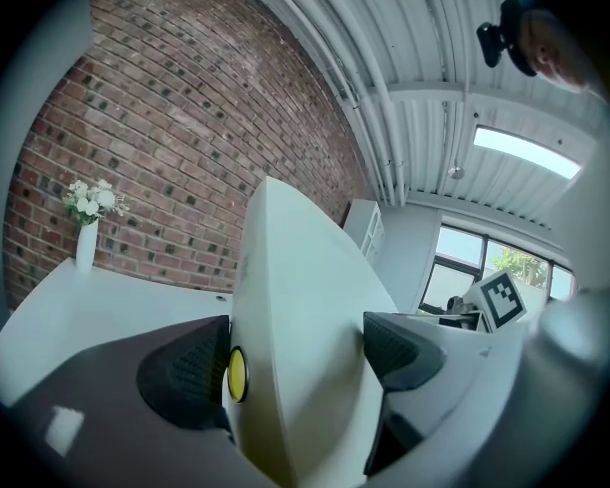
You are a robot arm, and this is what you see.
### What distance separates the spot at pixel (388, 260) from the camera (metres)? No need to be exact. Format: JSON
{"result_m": 2.29}

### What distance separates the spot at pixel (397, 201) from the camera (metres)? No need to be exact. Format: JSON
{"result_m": 2.28}

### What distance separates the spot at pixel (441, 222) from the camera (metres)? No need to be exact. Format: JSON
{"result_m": 1.98}

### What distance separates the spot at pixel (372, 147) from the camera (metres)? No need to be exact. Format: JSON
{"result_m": 1.50}

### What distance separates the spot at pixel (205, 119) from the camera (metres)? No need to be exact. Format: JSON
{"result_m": 0.48}

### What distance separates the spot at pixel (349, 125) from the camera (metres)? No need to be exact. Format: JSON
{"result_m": 1.31}

